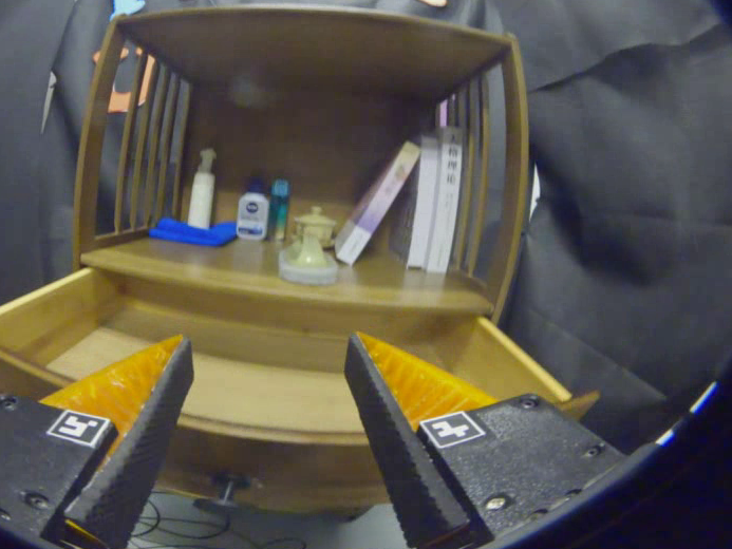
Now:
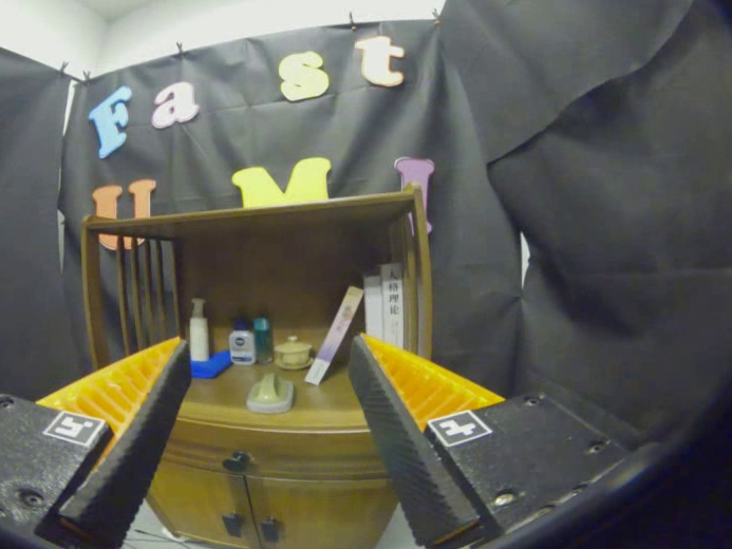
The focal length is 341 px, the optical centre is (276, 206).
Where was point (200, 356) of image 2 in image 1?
[200, 222]
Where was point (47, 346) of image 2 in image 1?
[7, 224]
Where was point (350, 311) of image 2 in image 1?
[403, 172]
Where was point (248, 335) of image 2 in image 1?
[263, 200]
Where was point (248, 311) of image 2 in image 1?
[266, 173]
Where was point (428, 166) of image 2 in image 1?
hidden
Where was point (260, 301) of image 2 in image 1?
[280, 165]
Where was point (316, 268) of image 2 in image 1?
[352, 136]
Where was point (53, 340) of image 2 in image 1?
[15, 217]
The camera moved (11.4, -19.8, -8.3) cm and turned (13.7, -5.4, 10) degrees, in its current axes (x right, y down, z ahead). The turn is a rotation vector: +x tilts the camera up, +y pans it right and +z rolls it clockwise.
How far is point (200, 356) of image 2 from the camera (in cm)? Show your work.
Match in image 1: (200, 222)
Lens distortion: too large to triangulate
Estimated depth ≈ 73.9 cm
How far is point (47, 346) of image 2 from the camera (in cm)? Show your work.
Match in image 1: (7, 224)
Lens distortion: too large to triangulate
Estimated depth ≈ 101.8 cm
